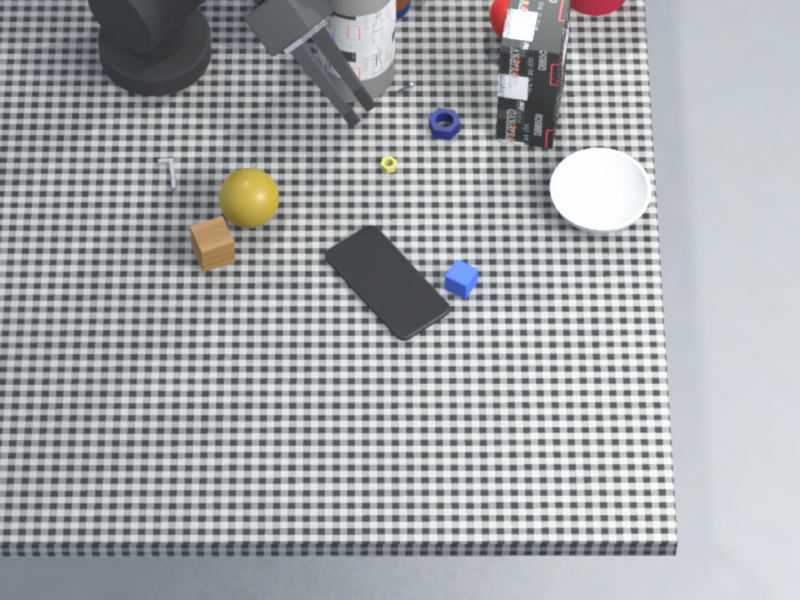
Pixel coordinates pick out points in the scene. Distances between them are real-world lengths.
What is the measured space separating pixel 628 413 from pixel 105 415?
0.563m

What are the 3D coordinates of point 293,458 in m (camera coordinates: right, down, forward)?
(-0.114, 0.169, 3.708)

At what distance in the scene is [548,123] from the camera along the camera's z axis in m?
3.905

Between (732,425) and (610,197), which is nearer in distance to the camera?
(610,197)

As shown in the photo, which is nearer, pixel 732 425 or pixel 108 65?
pixel 108 65

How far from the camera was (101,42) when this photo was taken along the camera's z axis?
13.060ft

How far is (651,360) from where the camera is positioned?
3783mm

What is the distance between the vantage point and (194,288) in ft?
12.569

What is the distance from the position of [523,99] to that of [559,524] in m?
0.509

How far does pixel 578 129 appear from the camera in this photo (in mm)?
3960

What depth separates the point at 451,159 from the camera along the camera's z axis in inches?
154.91

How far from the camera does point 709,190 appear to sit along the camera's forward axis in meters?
4.755

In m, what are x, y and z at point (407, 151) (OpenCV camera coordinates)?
(0.009, -0.169, 3.940)

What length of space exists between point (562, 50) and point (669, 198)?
93.0 cm

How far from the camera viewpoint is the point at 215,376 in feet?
12.355

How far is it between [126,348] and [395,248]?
0.321 meters
